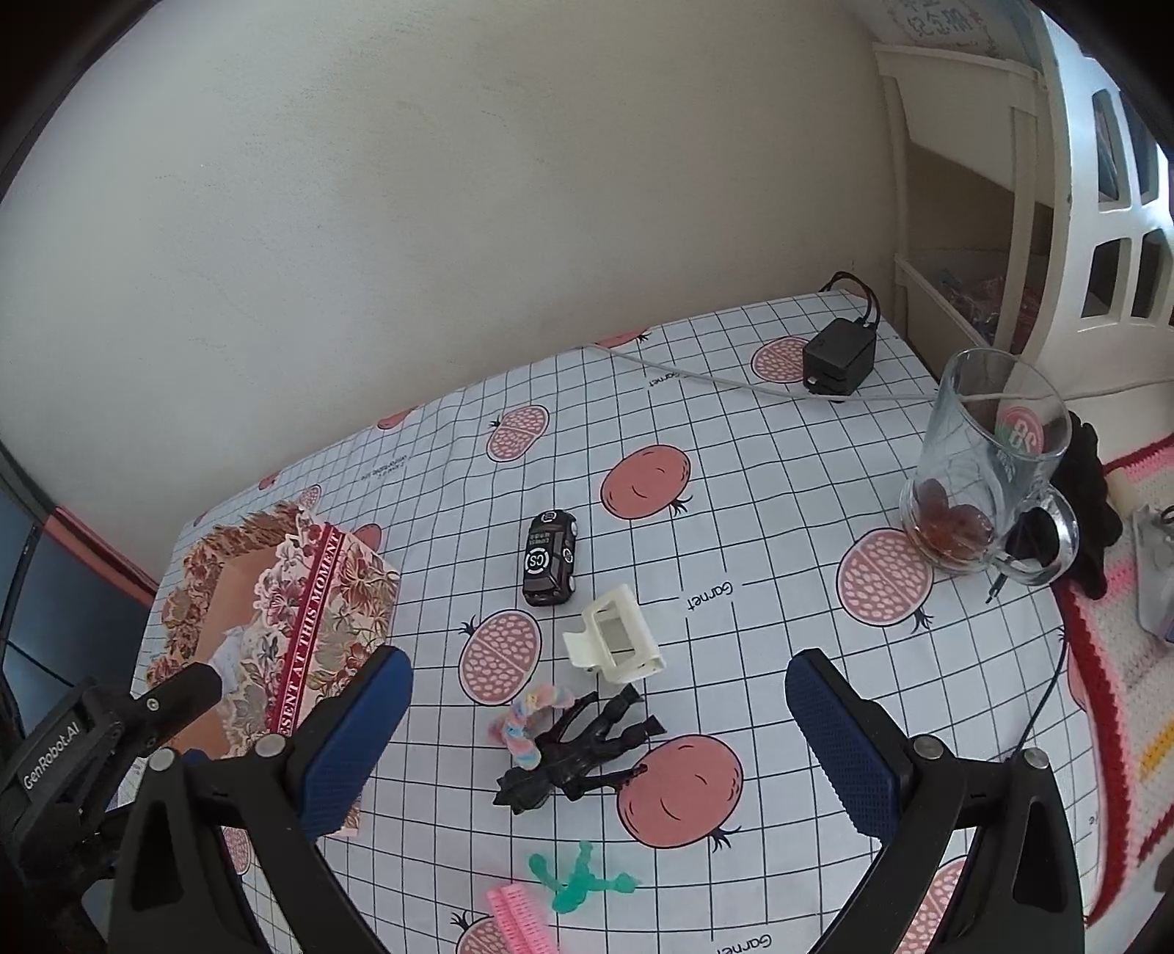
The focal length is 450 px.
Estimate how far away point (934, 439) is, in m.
0.19
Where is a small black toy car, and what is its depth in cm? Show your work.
Position in the image: (548, 561)
Endpoints: (523, 557), (574, 558)
Apparent size = sqrt((574 - 523)**2 + (558 - 557)**2) = 51 px
True size ~ 3.4 cm
Depth = focal length * true size / apparent size = 450 * 3.4 / 51 = 30.0 cm
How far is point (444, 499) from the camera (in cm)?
40.6
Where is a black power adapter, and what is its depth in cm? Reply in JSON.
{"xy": [837, 359], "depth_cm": 29.4}
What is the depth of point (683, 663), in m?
0.26
